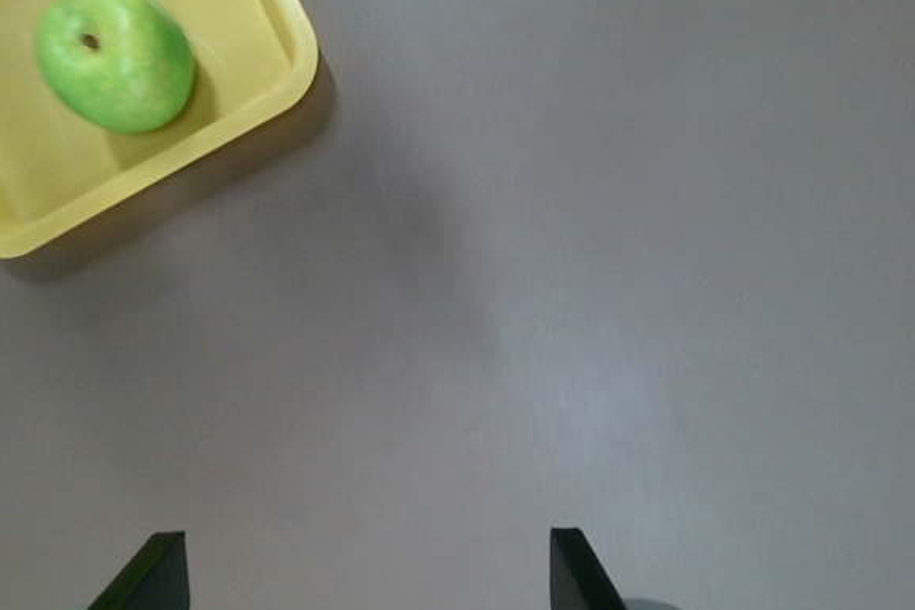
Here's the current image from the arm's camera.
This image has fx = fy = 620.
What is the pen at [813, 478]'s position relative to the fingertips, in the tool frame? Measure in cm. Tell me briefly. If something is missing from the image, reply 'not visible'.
not visible

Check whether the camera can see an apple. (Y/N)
Y.

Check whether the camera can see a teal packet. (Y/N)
N.

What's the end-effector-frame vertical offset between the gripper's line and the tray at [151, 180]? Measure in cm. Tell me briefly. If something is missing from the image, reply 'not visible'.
11.7 cm up in the wrist view.

